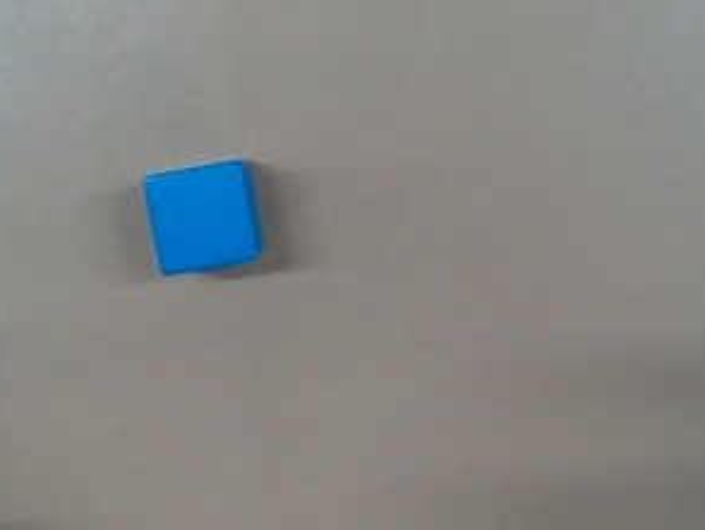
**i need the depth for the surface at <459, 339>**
It's 0.515 metres away.

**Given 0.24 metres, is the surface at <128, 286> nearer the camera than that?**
No.

